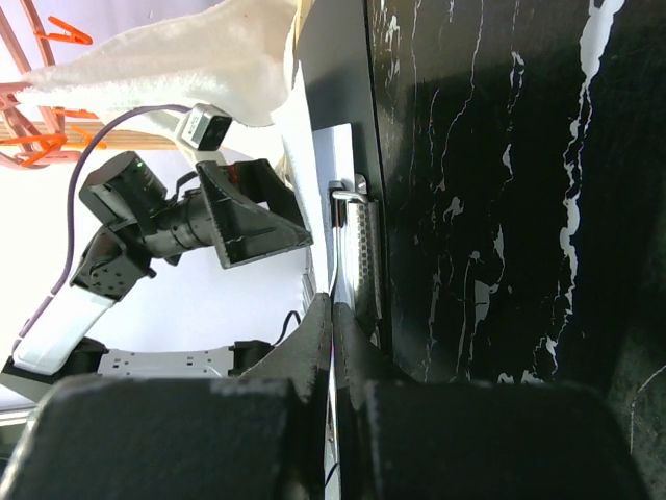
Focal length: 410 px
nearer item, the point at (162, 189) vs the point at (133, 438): The point at (133, 438)
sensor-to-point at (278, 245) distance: 38 centimeters
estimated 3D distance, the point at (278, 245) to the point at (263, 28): 27 centimeters
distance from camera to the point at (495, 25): 16 centimeters
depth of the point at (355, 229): 14 centimeters
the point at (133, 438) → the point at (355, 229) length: 11 centimeters
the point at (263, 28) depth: 46 centimeters
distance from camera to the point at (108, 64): 43 centimeters
